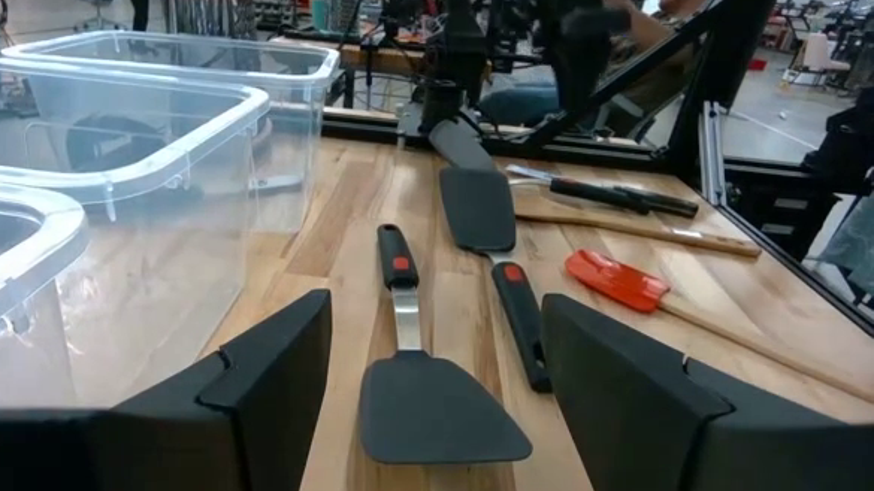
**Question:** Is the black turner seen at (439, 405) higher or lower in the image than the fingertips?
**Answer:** lower

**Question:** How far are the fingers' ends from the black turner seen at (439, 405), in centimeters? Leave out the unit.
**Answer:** 16.2

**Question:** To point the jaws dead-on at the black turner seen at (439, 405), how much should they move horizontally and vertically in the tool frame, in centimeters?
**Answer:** right by 1.1, down by 11.4

